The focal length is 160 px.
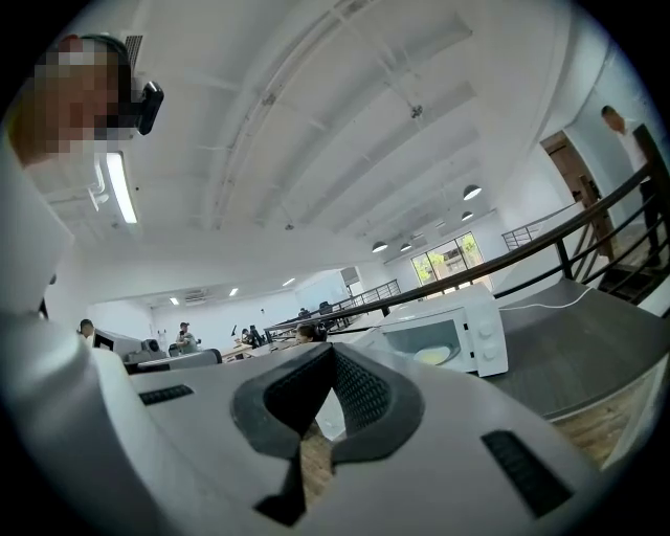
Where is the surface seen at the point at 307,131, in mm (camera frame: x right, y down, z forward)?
(-428, -2106, 1984)

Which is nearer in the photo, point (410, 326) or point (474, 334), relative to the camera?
point (474, 334)

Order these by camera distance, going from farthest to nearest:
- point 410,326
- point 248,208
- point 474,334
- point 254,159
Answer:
point 248,208, point 254,159, point 410,326, point 474,334

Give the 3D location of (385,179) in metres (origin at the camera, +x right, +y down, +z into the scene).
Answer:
(1.297, -2.248, 3.636)

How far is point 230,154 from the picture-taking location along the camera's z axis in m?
1.694

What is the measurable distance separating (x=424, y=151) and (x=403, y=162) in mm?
564

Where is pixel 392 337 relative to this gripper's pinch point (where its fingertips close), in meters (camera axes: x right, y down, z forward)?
(0.251, 0.248, 0.517)

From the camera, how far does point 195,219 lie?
8.347ft

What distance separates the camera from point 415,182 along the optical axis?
12.352 ft

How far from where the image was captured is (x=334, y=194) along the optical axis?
3.706m

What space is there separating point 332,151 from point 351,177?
0.912 metres

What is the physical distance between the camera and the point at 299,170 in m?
2.619

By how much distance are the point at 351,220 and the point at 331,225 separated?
0.657 m

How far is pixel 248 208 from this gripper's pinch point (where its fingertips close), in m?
3.825

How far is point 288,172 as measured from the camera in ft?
8.733

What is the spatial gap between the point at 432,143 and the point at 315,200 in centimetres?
308.4

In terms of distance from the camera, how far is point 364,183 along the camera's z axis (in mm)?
3639

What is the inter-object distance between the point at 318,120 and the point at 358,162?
1343mm

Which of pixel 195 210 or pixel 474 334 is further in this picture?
pixel 195 210

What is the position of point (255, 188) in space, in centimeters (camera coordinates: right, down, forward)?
(-154.7, -153.9, 272.7)

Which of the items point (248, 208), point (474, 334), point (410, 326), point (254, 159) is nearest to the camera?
point (474, 334)

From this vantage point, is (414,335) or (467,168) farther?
(467,168)

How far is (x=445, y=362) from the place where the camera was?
0.454m

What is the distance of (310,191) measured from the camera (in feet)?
11.074

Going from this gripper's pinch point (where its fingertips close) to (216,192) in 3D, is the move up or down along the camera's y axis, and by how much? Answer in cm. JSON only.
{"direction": "up", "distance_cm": 136.9}

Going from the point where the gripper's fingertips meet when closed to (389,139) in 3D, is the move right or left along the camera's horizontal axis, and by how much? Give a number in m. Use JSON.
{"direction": "right", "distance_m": 1.090}

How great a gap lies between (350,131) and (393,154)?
1.213 metres
